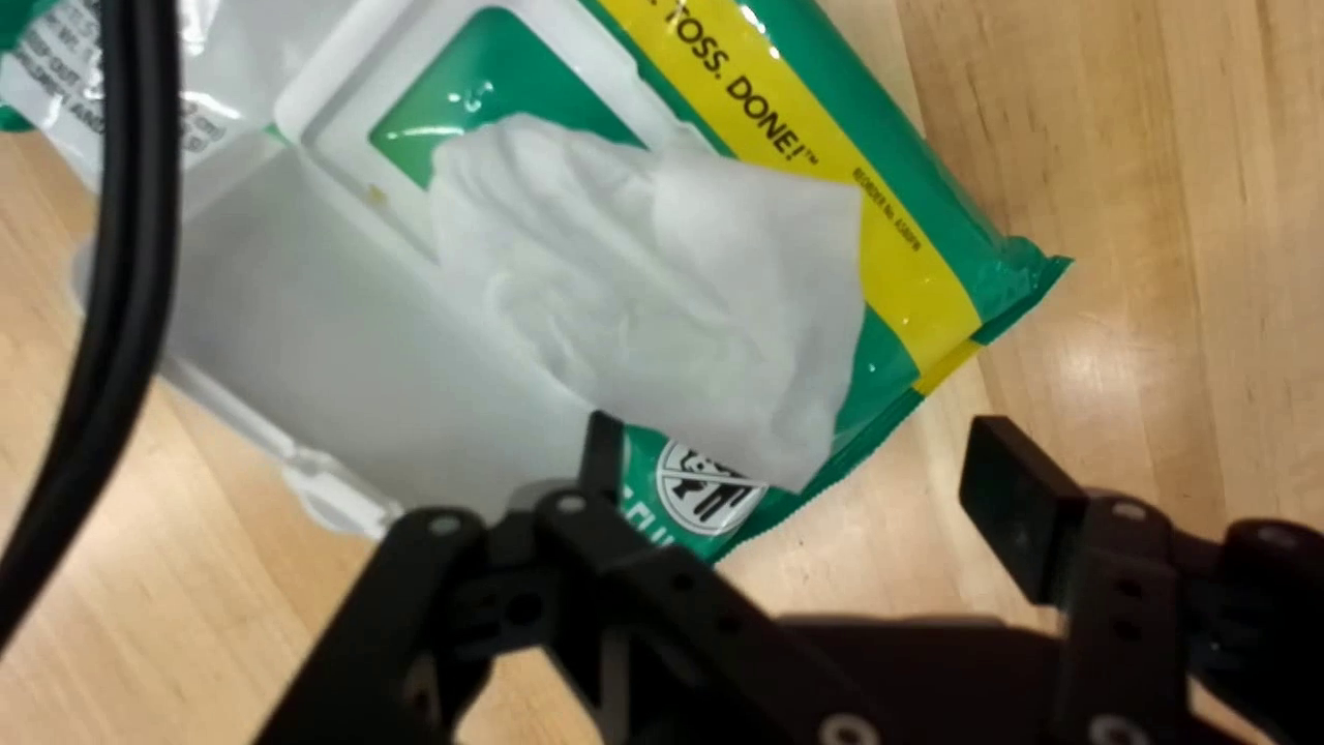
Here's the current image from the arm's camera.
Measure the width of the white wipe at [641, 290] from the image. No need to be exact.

3 in

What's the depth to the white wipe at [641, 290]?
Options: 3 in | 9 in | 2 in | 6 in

6 in

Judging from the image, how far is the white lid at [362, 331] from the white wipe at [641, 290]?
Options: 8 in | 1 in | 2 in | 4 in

2 in

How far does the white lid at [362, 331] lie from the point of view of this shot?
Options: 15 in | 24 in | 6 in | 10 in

6 in

